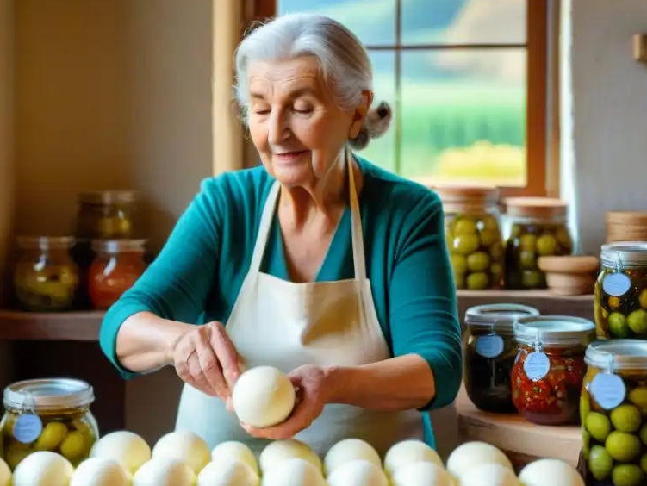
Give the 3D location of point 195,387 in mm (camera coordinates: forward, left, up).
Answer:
(1760, 198, -224)

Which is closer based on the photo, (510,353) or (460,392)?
(510,353)

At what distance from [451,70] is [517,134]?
29cm

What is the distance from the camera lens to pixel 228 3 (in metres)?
3.41

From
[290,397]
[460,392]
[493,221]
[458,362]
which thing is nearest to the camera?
[290,397]

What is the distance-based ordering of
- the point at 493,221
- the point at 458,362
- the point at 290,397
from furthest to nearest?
the point at 493,221 > the point at 458,362 > the point at 290,397

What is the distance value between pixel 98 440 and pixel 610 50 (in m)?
2.19

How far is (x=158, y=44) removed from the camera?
3304mm

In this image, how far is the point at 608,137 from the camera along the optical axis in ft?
10.8

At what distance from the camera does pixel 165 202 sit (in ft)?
10.9

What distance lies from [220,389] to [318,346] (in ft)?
1.26

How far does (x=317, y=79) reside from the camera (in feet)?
6.16

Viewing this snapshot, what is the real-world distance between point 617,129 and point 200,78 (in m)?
1.22

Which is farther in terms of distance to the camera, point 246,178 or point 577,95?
point 577,95

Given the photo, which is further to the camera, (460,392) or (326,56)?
(460,392)

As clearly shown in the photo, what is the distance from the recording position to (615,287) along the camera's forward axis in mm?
1862

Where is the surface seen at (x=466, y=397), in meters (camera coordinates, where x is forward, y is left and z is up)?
(2.36, -0.30, -0.32)

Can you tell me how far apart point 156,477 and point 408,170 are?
229 centimetres

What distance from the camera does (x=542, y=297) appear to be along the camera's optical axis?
10.2ft

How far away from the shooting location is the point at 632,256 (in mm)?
1832

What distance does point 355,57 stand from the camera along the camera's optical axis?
1906mm

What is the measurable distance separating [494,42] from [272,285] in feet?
5.76

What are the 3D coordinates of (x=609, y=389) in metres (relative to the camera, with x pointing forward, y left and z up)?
(1.58, -0.40, -0.20)
